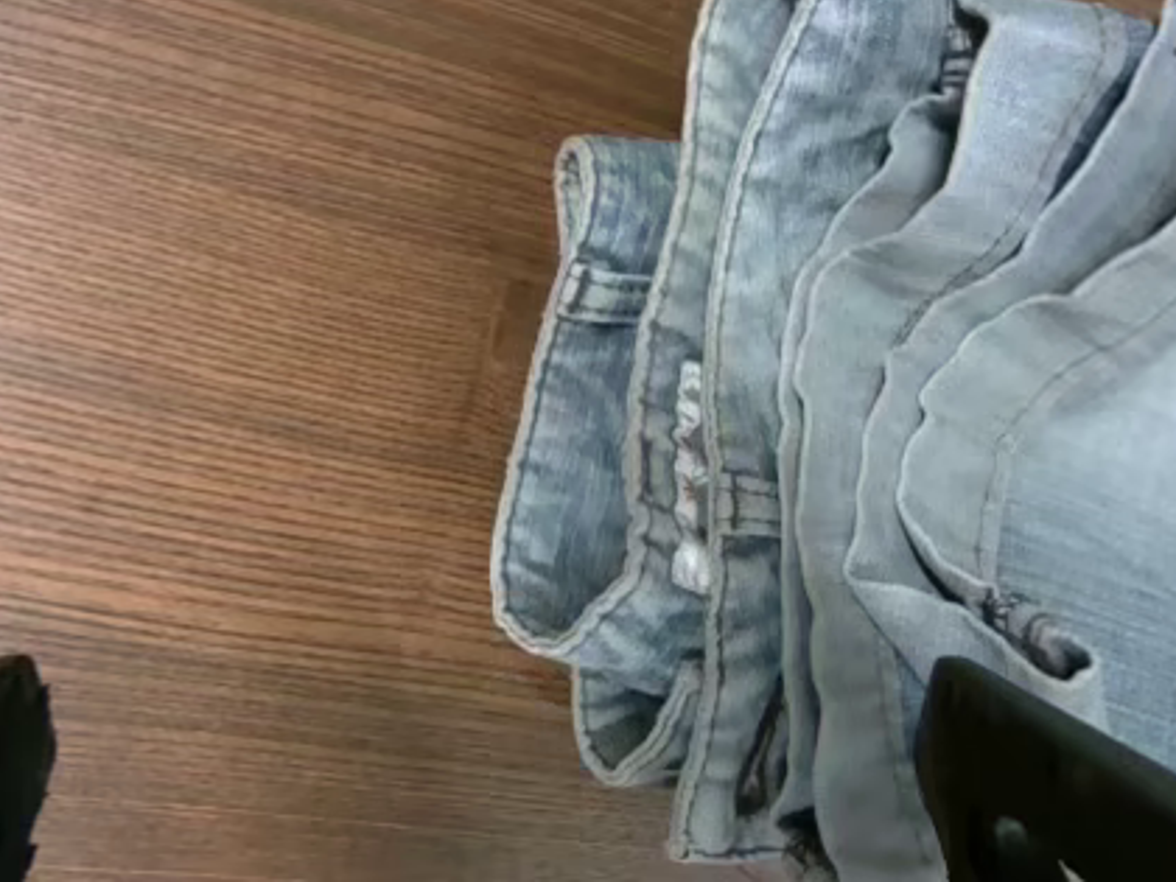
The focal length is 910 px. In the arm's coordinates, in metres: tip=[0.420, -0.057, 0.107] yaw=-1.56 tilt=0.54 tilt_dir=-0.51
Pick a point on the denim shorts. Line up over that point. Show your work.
Denim shorts: pixel (1059, 51)
Spot straight below the gripper: (339, 530)
Offset right in the picture ≈ 0.126 m
Offset up in the picture ≈ 0.099 m
Picture right, in the arm's axes = (cos(yaw), sin(yaw)) = (cos(-1.56), sin(-1.56)) = (0.011, -1.000)
Picture up, in the arm's axes = (-sin(yaw), cos(yaw)) = (1.000, 0.011)
Move = offset right × picture right + offset up × picture up = 0.126 × (0.011, -1.000) + 0.099 × (1.000, 0.011) = (0.100, -0.125) m
Target = tip + move = (0.420, -0.057) + (0.100, -0.125) = (0.520, -0.182) m
Length of the move = √(0.100² + (-0.125)²) = 0.160 m
Lined up before the move (within 0.02 m)? 0.160 ≥ 0.02, so no
